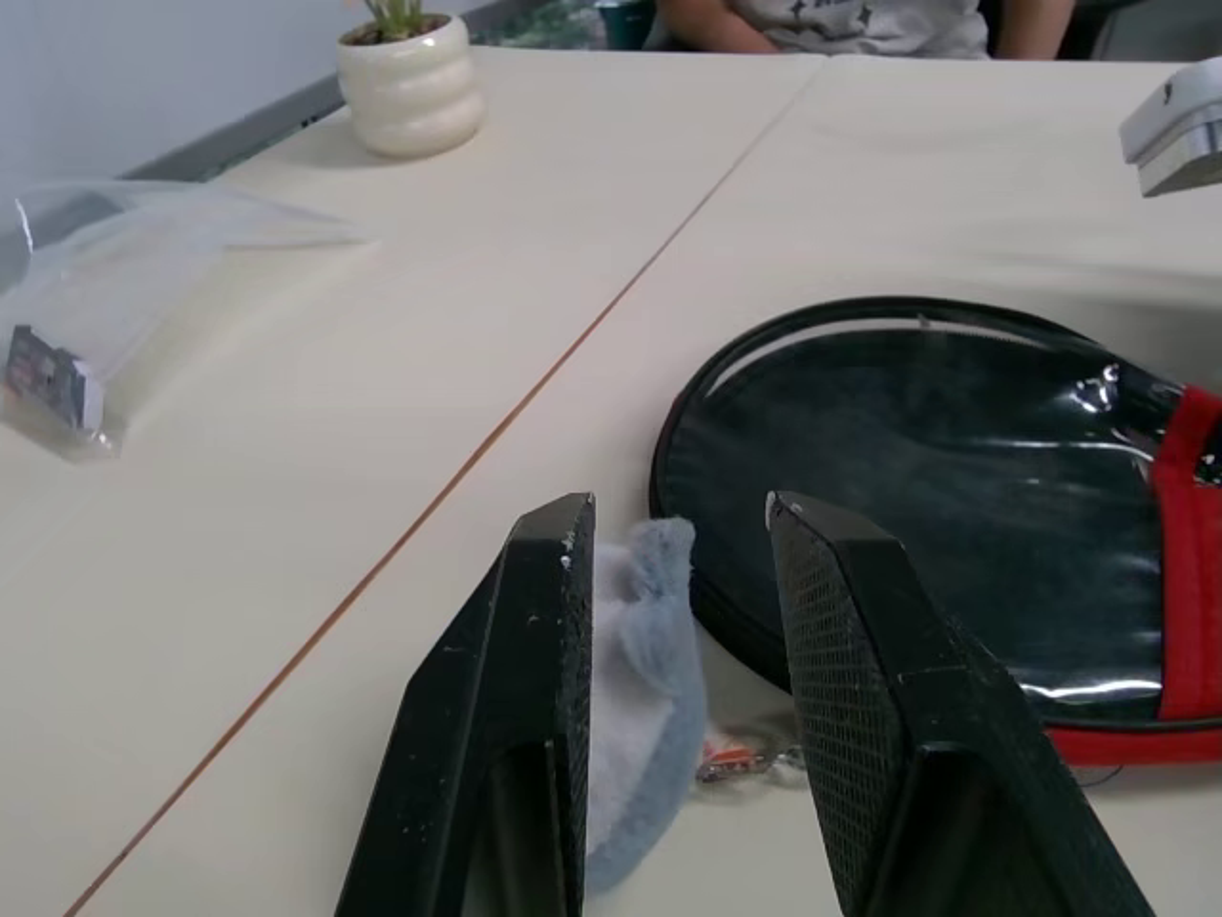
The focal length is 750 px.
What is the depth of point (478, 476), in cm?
28.5
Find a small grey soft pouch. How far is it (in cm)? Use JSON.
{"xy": [638, 688], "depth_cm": 19.4}
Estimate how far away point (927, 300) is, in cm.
29.8
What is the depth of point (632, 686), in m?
0.194
